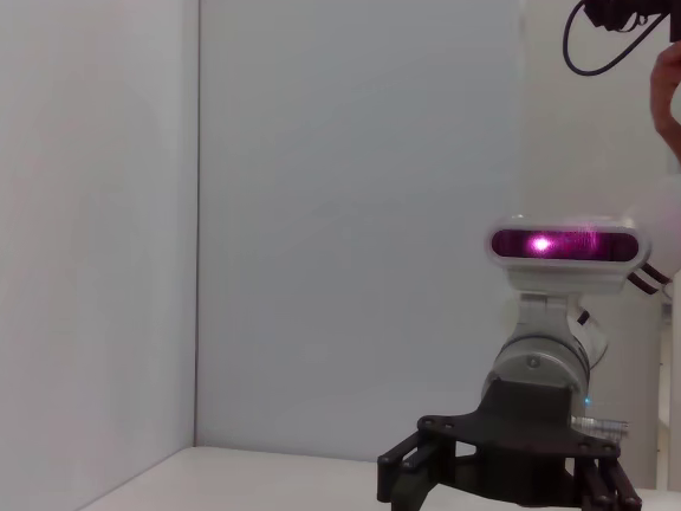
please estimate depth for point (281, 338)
33.1 inches
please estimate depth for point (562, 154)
56.7 inches
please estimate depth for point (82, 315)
25.3 inches
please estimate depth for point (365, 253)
32.1 inches
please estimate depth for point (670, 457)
57.8 inches
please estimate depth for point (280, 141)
32.8 inches
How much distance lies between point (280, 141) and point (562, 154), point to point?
31.4 inches
